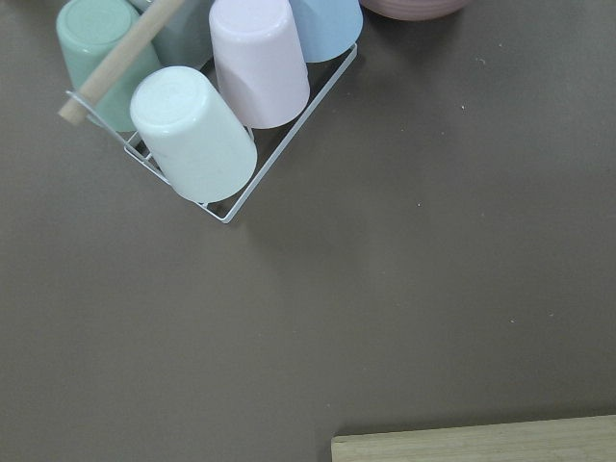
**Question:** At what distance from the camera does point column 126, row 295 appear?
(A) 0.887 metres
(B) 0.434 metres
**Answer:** B

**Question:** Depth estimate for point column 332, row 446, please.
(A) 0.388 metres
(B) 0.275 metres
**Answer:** A

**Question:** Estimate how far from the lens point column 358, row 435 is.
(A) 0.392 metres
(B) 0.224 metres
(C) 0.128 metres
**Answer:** A

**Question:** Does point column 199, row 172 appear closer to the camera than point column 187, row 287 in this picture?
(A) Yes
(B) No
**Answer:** A

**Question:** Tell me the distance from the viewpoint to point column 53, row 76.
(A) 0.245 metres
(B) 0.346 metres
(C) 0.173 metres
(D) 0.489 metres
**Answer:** D

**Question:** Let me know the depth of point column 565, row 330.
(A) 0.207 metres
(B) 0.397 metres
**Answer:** B

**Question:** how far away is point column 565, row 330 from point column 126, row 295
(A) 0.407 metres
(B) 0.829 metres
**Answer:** A

